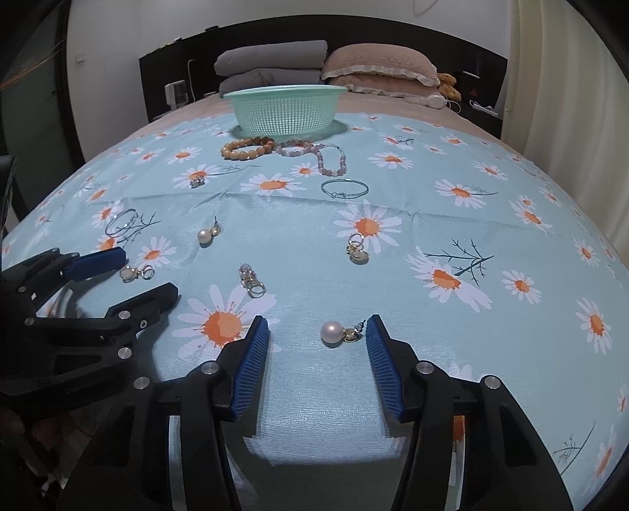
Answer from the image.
**What depth does the camera see the point at (488, 293) at? Give it in inches. Number only.**
5.3

**Please report the distance between the lens and the point at (479, 192). Give it in inches. Number only.**
9.1

**How much distance separates the camera from the pearl earring at (337, 334)? Give it in inches. Number only.**
4.5

